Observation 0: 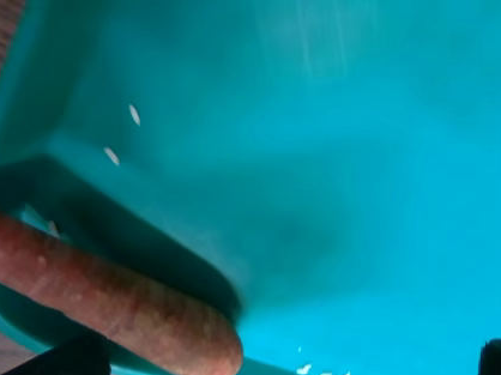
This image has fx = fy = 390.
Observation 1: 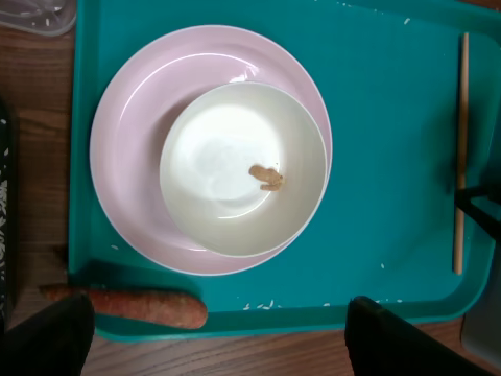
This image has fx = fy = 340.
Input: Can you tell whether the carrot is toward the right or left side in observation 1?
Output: left
